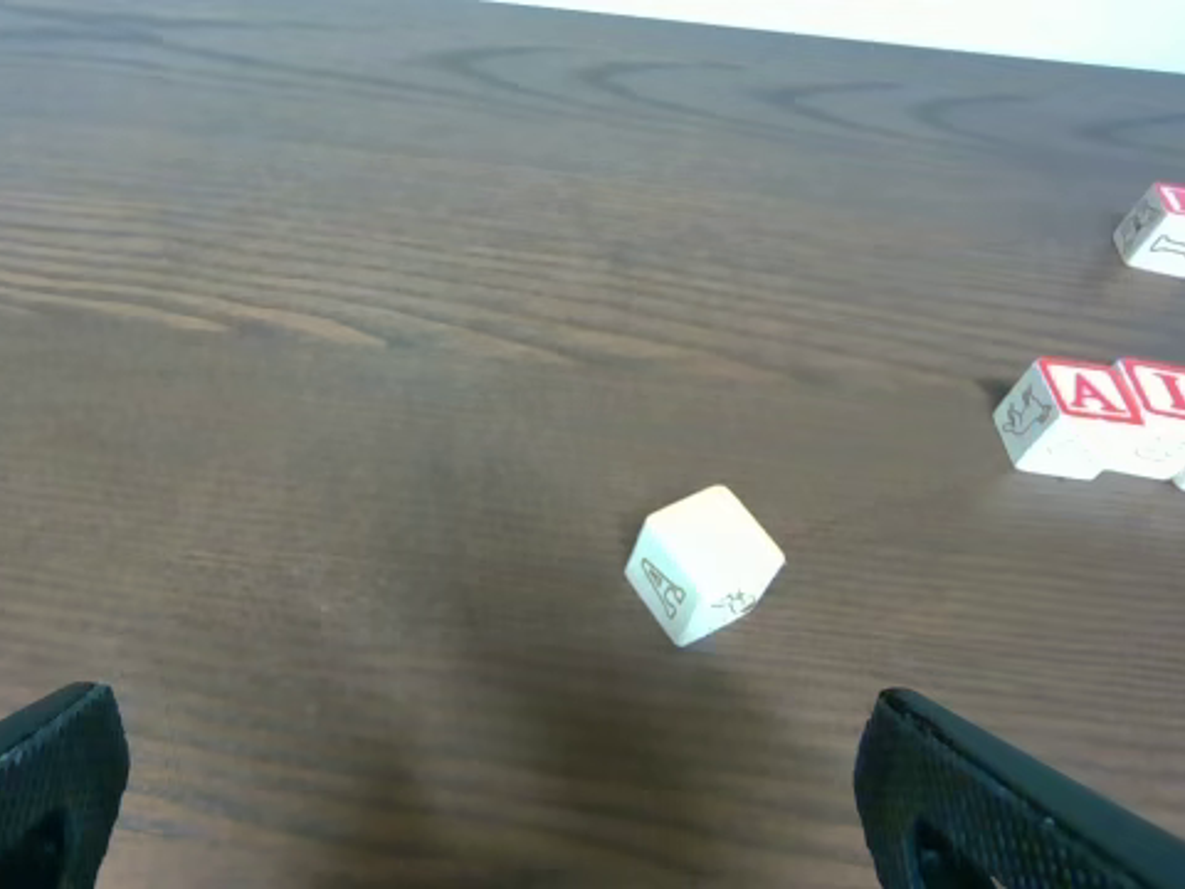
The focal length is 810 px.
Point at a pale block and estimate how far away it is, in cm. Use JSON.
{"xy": [1178, 408], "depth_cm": 27.8}
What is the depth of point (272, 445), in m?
0.274
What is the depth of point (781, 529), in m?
0.268
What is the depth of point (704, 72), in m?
0.489
